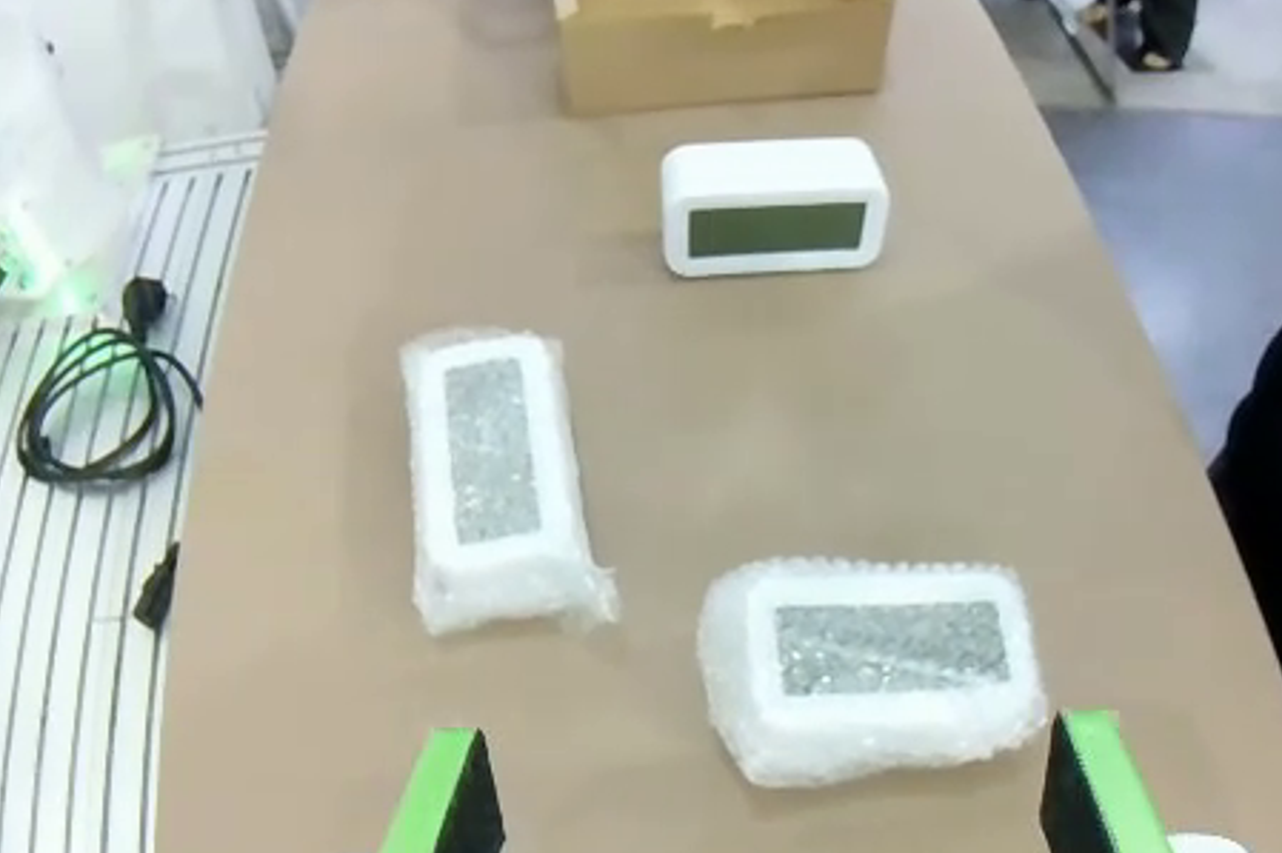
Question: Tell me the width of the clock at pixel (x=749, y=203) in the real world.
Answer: 8.3 centimetres.

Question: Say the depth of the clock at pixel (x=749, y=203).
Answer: 60.0 centimetres.

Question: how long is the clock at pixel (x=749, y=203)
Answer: 13.4 centimetres.

